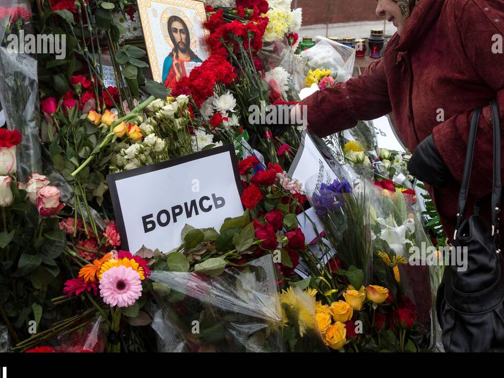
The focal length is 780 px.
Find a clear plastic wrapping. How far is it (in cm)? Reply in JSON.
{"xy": [12, 70], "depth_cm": 189.8}
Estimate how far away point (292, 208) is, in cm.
205.8
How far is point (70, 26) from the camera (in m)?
2.100
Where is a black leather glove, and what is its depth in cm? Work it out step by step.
Position in the image: (429, 163)
Edges: (418, 144), (442, 186)
Span in the image = √((442 - 418)² + (186 - 144)²) = 48 px
Real span ≈ 12.2 cm
Depth = focal length × real span / span in the image = 780 × 12.2 / 48 = 198.2 cm
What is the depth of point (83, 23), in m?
2.211
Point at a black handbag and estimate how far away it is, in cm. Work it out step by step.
Position in the image: (484, 271)
Edges: (476, 350), (480, 108)
Span in the image = √((480 - 476)² + (350 - 108)²) = 242 px
Real span ≈ 57.7 cm
Depth = focal length × real span / span in the image = 780 × 57.7 / 242 = 186.0 cm
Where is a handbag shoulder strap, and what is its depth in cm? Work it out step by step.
Position in the image: (470, 165)
Edges: (456, 235), (492, 99)
Span in the image = √((492 - 456)² + (235 - 99)²) = 141 px
Real span ≈ 33.9 cm
Depth = focal length × real span / span in the image = 780 × 33.9 / 141 = 187.5 cm
